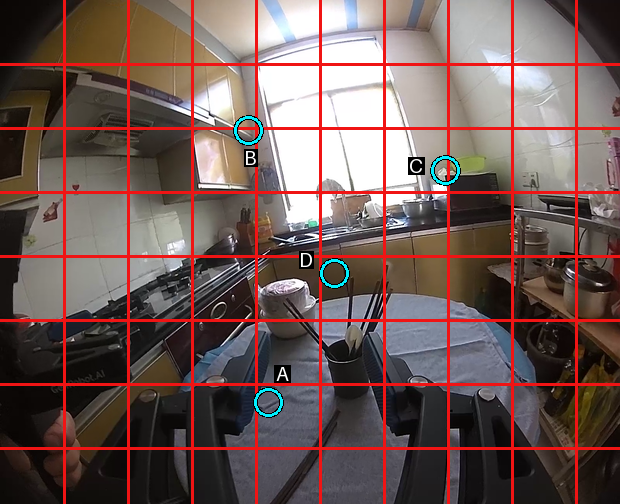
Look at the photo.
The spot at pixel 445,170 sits one hundred thirty-two centimetres from the camera.
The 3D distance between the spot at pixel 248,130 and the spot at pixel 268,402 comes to one hundred ninety-seven centimetres.
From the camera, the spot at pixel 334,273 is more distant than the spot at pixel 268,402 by ninety-six centimetres.
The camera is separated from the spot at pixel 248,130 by one hundred sixty-eight centimetres.
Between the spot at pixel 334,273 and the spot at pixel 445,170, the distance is one hundred three centimetres.
